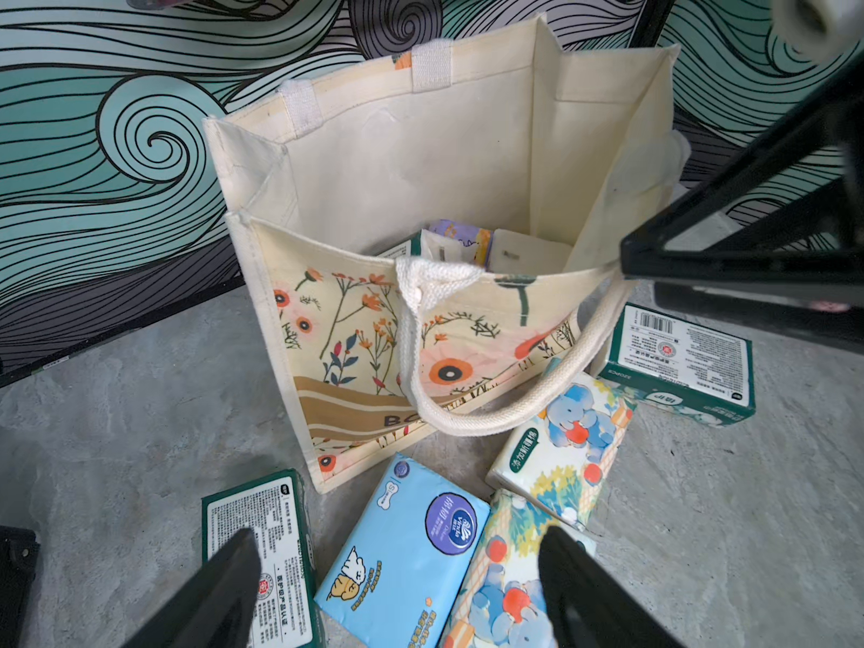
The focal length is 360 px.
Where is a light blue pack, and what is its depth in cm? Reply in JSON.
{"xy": [389, 588], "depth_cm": 29.7}
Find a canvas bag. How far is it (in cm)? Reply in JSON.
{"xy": [493, 131], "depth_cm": 35.2}
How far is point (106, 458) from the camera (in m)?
0.416
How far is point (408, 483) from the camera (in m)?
0.335
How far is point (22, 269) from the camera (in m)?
0.421
